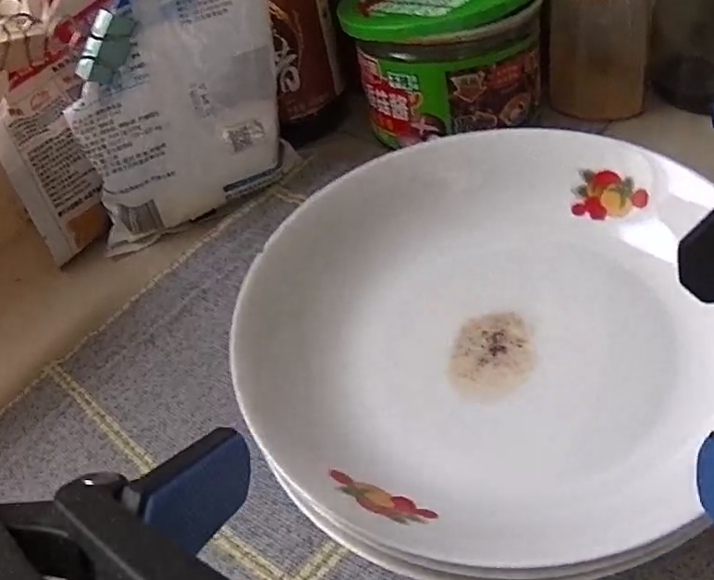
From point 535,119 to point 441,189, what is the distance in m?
0.119

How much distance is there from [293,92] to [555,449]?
24.8cm

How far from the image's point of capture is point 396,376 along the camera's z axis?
21.9 cm

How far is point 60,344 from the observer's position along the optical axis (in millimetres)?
307

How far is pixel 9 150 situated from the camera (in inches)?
12.30

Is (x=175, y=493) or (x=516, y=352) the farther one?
(x=516, y=352)

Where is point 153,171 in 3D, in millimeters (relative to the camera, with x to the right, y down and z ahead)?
(-101, -56, 324)

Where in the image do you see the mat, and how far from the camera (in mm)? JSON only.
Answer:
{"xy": [113, 419], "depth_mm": 267}

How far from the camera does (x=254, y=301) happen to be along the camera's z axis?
0.213 metres

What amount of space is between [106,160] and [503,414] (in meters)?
0.221

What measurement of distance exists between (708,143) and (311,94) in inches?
8.54

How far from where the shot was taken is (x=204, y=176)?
1.087 feet

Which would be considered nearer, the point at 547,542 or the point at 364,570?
the point at 547,542

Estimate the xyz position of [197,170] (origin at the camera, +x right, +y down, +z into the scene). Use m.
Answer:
(-0.079, -0.057, 0.329)

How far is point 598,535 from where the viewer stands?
0.527 feet

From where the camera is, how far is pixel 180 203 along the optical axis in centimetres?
33.7

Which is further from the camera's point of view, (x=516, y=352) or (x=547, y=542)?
(x=516, y=352)

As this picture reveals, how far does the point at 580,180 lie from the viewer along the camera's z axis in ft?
0.842
